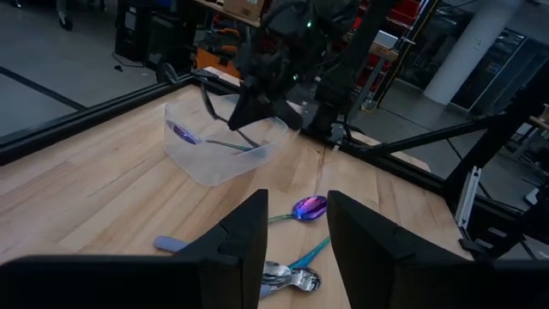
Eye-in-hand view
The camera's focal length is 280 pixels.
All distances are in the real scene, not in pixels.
Query: What is the direct line distance between point (489, 188) and point (483, 60)? Answer in a sentence.
Result: The straight-line distance between point (489, 188) and point (483, 60) is 2.74 m.
Query: Which lies at the greater depth: point (51, 164) or point (212, 48)? Answer in a sentence.
Result: Seen from the camera, of point (51, 164) and point (212, 48) the further one is point (212, 48).
Query: Which of point (438, 118) and point (489, 188) is at the greater distance from the camera? Answer in a sentence.
Result: In this photo, of point (438, 118) and point (489, 188), the more distant one is point (438, 118).
Query: Please identify which of point (206, 14) and point (383, 101) is nearest the camera. Answer in a sentence.
Result: Comparing point (206, 14) with point (383, 101), the nearer to the camera is point (206, 14).
Query: What is the direct line distance between point (51, 164) and point (383, 101)? Answer in a sentence.
Result: The Euclidean distance from point (51, 164) to point (383, 101) measures 4.27 m.
Query: I need the actual distance from point (206, 14) to point (438, 118), not the on-screen one. Answer in a sentence.
Result: The distance of point (206, 14) from point (438, 118) is about 3.70 m.
Query: More than 3 m between the camera and point (483, 60)?
Result: Yep
